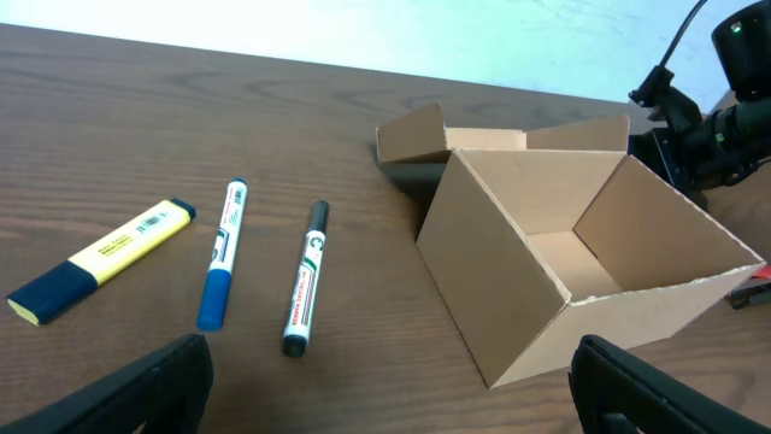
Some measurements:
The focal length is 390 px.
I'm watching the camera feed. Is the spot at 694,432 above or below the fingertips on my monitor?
The spot at 694,432 appears below the fingertips in the image.
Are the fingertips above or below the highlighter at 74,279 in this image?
The fingertips appear below the highlighter at 74,279 in the image.
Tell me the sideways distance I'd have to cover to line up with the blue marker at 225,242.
Approximately 11.5 centimeters left.
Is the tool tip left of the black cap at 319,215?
No.
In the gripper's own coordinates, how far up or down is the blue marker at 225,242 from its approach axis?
The up/down offset of the blue marker at 225,242 from the tool axis, in gripper coordinates, is 6.6 centimeters down.
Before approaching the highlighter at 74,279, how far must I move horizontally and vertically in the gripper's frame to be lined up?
Move the gripper 18.7 centimeters left and 6.2 centimeters down.
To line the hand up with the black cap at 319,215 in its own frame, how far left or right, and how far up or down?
To line the gripper up with the black cap at 319,215 in its own frame, it should move 5.6 centimeters left and 6.8 centimeters down.
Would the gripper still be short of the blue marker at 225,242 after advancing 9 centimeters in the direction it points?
Yes.
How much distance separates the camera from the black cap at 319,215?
Depth: 32.3 centimeters.
